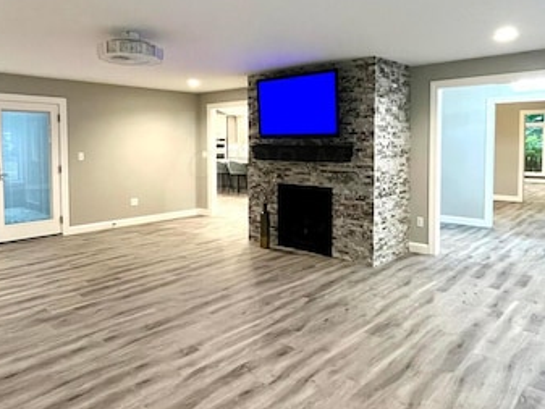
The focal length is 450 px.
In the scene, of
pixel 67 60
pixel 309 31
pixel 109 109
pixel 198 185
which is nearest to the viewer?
pixel 309 31

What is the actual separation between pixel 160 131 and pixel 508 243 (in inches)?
239

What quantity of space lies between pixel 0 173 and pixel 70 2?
428 cm

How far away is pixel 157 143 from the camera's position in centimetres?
822

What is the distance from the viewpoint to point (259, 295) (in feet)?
14.4

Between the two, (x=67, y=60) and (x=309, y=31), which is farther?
(x=67, y=60)

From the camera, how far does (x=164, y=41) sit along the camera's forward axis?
425 cm

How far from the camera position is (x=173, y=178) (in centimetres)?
858

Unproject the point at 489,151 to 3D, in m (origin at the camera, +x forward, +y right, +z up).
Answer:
(7.42, 3.71, 0.94)

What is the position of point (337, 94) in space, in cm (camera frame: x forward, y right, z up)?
(517, 78, 133)

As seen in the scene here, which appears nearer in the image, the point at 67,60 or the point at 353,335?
the point at 353,335

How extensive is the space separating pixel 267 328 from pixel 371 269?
197 centimetres

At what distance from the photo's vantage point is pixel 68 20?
3612 mm

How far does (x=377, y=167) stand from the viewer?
520 centimetres

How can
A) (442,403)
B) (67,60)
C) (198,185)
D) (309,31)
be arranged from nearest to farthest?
(442,403)
(309,31)
(67,60)
(198,185)

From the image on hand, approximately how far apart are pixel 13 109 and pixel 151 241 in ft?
9.05

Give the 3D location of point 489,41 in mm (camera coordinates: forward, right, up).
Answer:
(4208, 2156, 1633)

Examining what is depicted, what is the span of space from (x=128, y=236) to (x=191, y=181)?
213cm

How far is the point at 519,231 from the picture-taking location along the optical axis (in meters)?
7.06

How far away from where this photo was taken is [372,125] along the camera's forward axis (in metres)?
5.07

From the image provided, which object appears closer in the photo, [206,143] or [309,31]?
[309,31]

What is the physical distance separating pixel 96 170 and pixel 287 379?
576 centimetres

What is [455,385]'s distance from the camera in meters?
2.78
